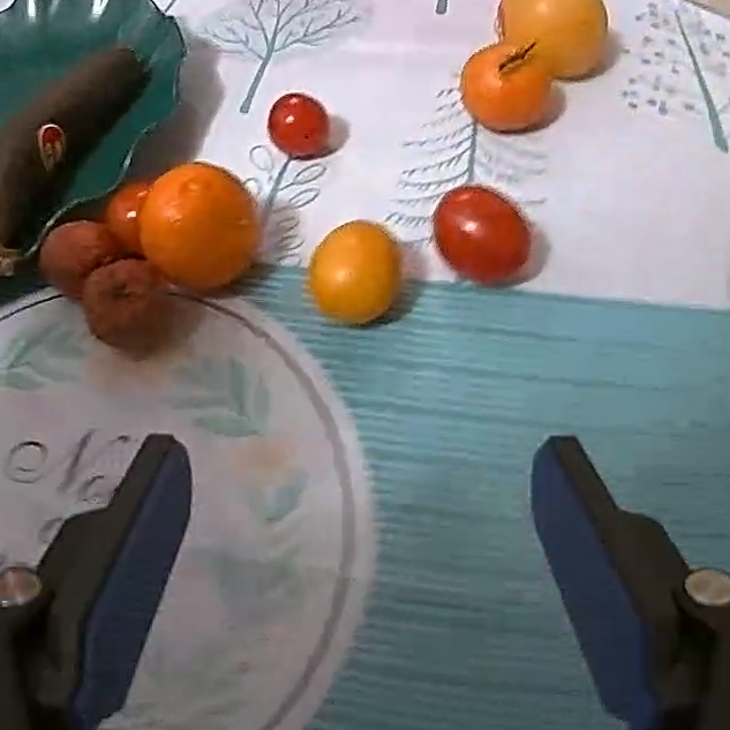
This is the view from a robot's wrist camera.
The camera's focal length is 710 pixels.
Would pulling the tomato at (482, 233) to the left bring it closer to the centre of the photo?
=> Yes.
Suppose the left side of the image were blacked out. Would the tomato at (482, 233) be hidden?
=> No.
